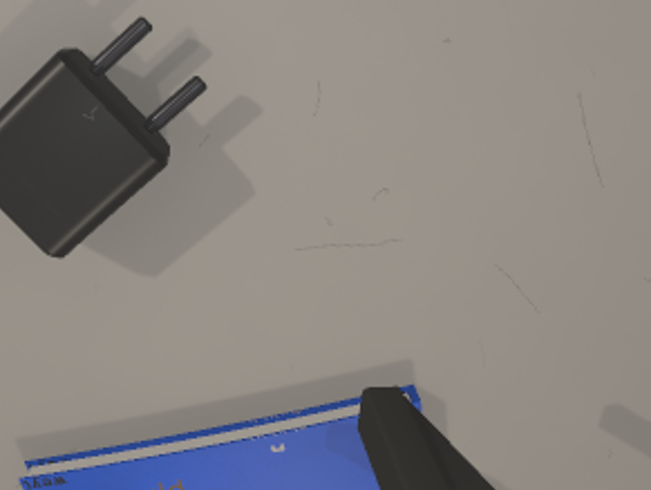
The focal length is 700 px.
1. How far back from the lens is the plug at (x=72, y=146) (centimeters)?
15.0 cm
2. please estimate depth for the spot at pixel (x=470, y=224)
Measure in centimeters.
19.4 cm
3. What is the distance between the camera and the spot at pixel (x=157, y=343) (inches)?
7.6 in
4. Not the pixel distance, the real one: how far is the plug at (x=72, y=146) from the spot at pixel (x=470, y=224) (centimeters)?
10.8 cm
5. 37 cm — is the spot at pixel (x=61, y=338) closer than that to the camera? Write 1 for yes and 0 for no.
1
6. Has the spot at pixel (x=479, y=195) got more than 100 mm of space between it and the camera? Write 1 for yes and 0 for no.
1
